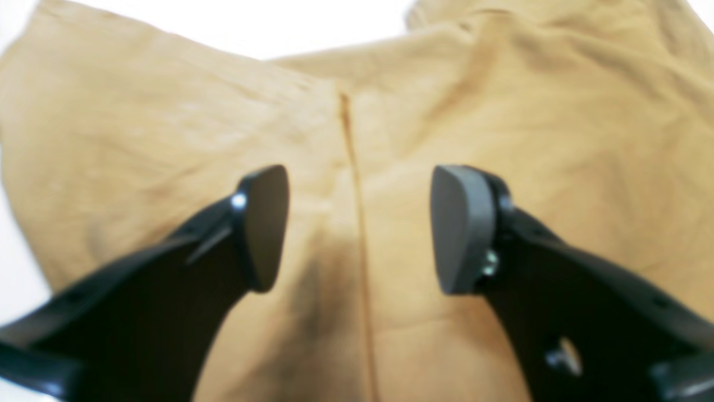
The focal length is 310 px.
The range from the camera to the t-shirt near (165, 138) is 20.2 centimetres.
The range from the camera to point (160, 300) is 6.4 centimetres.
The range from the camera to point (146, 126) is 20.3 centimetres.
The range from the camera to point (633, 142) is 18.9 centimetres.
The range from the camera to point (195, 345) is 7.4 centimetres.
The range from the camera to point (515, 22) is 21.9 centimetres.
